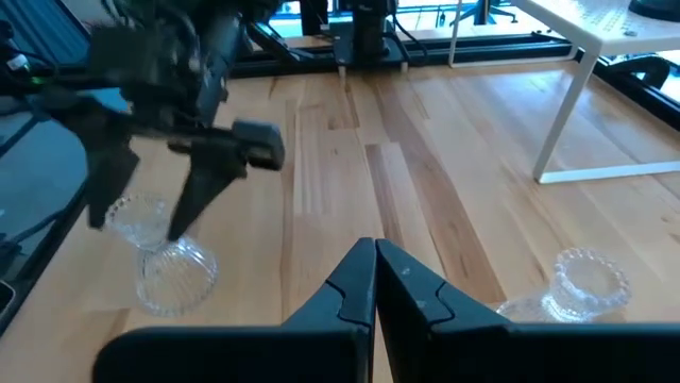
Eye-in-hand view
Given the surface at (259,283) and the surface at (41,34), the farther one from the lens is the surface at (41,34).
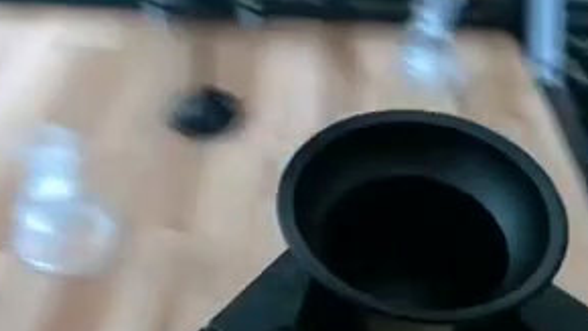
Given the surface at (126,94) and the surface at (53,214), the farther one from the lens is the surface at (126,94).
